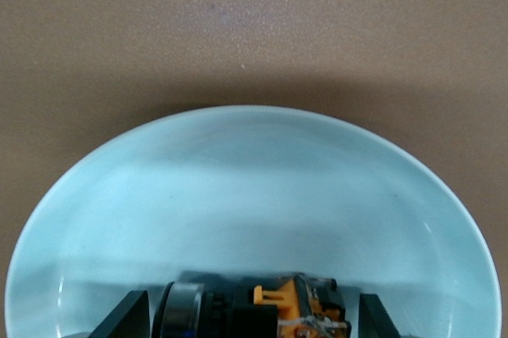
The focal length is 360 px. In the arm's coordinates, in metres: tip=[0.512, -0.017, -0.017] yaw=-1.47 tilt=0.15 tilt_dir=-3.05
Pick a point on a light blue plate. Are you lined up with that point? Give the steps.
Light blue plate: pixel (229, 191)
Spot straight below the gripper: (257, 302)
Offset right in the picture ≈ -0.008 m
Offset up in the picture ≈ 0.058 m
Picture right, in the arm's axes = (cos(yaw), sin(yaw)) = (cos(-1.47), sin(-1.47)) = (0.101, -0.995)
Picture up, in the arm's axes = (-sin(yaw), cos(yaw)) = (0.995, 0.101)
Move = offset right · picture right + offset up · picture up = -0.008 · (0.101, -0.995) + 0.058 · (0.995, 0.101) = (0.057, 0.014) m
Goal = tip + move = (0.512, -0.017) + (0.057, 0.014) = (0.569, -0.003) m
Distance to move = √(0.057² + 0.014²) = 0.059 m
Lined up (within 0.02 m)? 0.059 ≥ 0.02, so no
